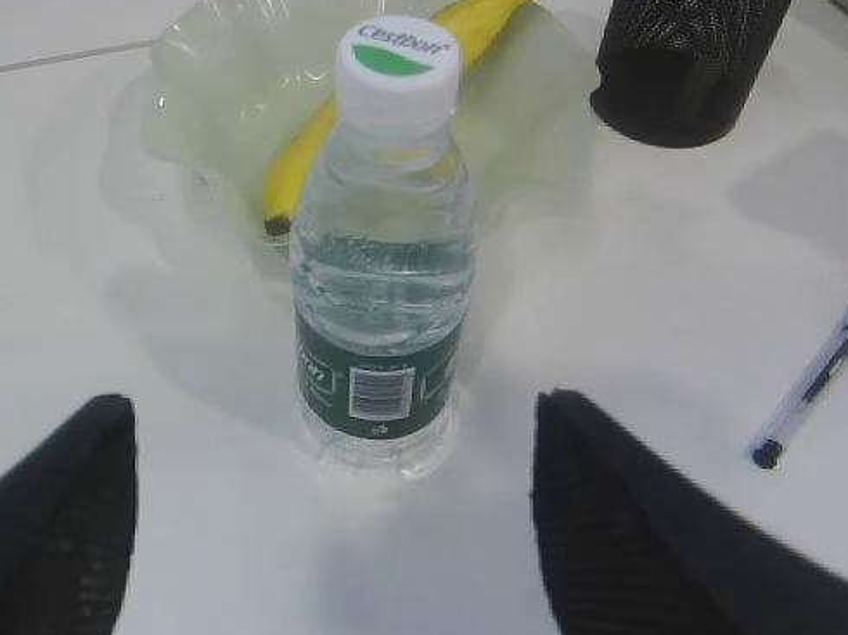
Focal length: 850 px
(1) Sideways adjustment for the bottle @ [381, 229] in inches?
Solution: Right 0.6 in.
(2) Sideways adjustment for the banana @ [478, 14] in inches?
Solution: Right 3.0 in.
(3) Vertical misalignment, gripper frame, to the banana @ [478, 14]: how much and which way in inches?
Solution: Up 0.7 in.
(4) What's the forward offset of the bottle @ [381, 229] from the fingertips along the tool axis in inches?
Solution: ~4.8 in.
